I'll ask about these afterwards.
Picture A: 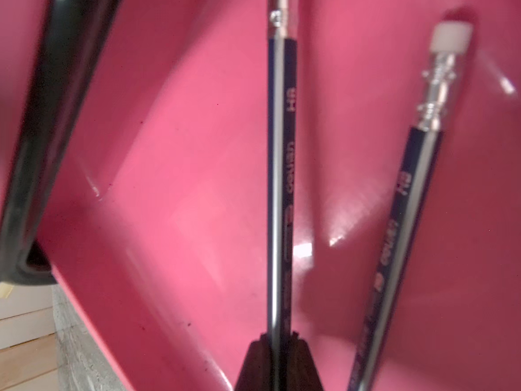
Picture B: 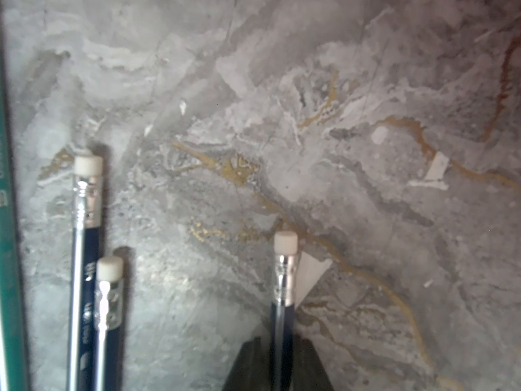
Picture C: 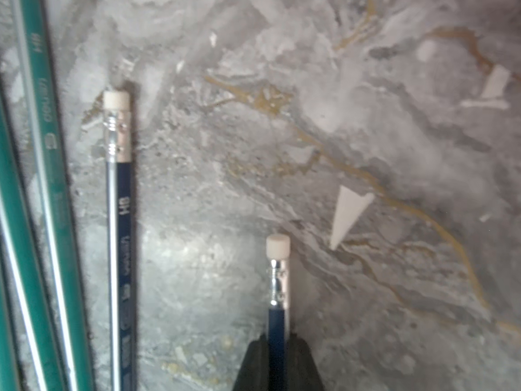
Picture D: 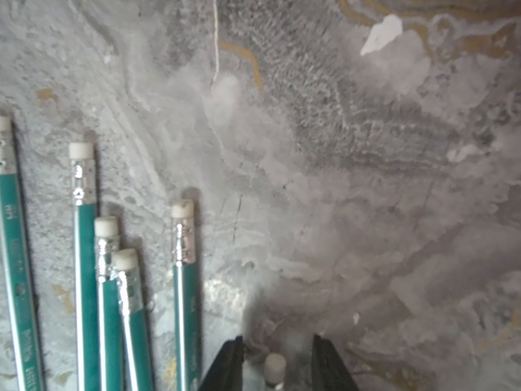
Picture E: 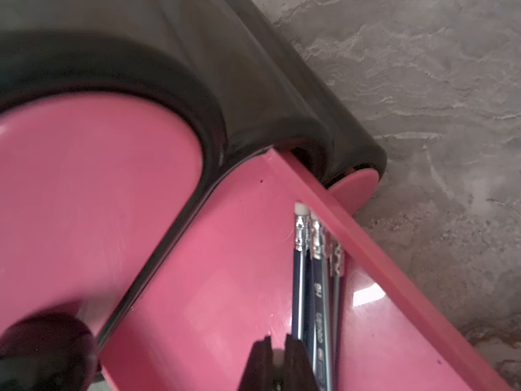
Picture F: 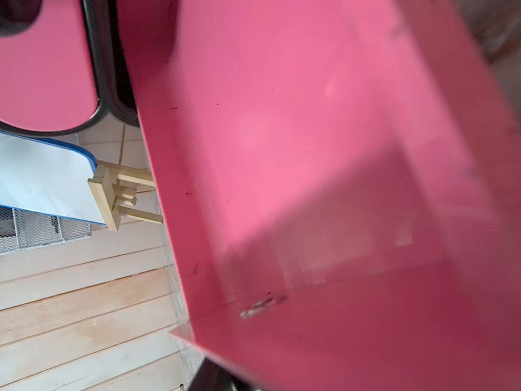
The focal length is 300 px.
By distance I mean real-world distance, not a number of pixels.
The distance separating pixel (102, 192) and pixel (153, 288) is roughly 44.3 cm.
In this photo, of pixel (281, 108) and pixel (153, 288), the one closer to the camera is pixel (281, 108).
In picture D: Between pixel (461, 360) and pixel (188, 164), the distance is 10.1 cm.
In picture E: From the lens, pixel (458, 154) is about 15.2 cm away.
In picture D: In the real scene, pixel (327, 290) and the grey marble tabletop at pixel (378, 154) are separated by 4.2 cm, point to point.
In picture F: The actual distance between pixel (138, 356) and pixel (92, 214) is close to 38.4 cm.
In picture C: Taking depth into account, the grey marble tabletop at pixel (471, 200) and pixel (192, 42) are 9.1 cm apart.
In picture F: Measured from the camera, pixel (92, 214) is 52.2 cm away.
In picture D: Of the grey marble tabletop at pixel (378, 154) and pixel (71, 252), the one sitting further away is pixel (71, 252).
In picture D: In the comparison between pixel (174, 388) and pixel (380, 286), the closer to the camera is pixel (380, 286).
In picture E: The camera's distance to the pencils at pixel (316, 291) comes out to 12.9 cm.
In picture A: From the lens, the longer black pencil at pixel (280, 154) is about 7.3 cm away.
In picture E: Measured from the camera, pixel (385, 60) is 18.1 cm away.
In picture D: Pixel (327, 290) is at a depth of 9.4 cm.
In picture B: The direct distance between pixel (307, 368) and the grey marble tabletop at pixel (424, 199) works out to 5.7 cm.
